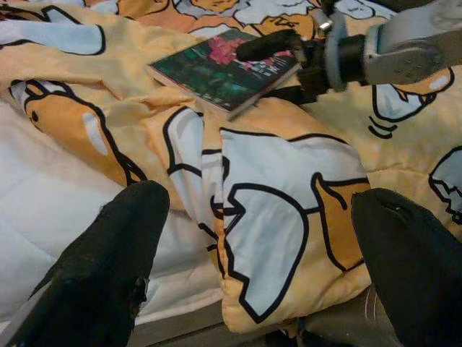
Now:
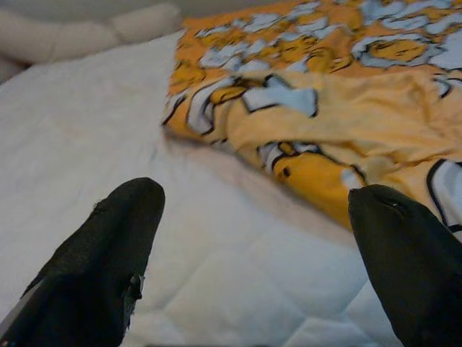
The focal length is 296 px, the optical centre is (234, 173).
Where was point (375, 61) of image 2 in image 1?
[191, 9]
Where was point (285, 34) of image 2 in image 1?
out of view
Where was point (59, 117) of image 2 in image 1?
out of view
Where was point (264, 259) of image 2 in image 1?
[11, 207]
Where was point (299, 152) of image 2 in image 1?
[47, 94]
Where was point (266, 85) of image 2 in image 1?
[46, 19]
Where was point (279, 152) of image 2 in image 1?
[27, 94]
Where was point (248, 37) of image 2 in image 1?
out of view
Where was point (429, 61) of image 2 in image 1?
[235, 14]
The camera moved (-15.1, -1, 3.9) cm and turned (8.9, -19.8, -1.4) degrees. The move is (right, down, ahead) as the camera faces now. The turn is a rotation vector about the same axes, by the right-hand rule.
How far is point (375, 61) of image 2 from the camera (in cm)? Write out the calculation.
Same point in image 1: (191, 9)
Lens distortion: small
Corrected for the turn = (191, 9) rotated by (-8.9, 19.8, 1.4) degrees = (297, 64)
Parallax in x = 297 - 375 = -78 px
Pixels from centre = 297 - 234 = 63 px
Depth = (focal length * move right - pixels from centre * move ahead) / parallax = (296 * (-15.1) - 63 * 3.9) / (-78) = (-4469.6 - 245.7) / (-78) = -4715.3 / (-78) = 60.5 cm
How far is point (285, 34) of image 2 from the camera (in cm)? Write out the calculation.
Same point in image 1: out of view, so can't triangulate
Depth ~ 83.4 cm
